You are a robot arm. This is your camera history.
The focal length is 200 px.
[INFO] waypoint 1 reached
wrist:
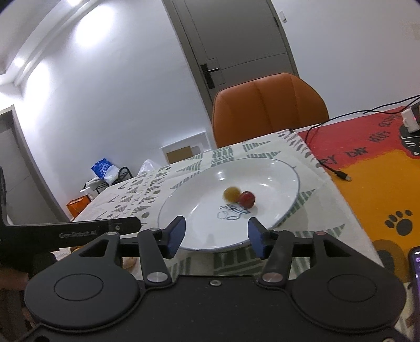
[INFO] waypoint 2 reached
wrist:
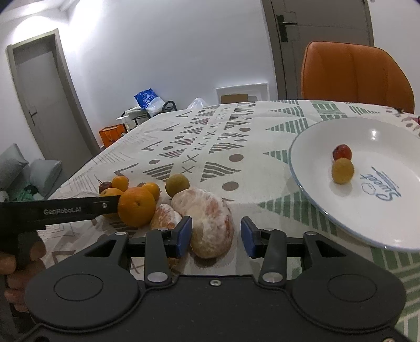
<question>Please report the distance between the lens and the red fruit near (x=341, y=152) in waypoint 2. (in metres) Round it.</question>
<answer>about 0.18 m</answer>
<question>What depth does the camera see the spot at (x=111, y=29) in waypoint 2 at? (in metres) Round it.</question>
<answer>about 1.48 m</answer>
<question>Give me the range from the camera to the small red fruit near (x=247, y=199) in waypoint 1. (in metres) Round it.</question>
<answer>about 0.27 m</answer>
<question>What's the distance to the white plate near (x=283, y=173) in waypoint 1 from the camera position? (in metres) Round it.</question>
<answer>about 0.27 m</answer>
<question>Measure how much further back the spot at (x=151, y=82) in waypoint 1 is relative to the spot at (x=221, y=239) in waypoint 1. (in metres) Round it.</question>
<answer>about 1.34 m</answer>
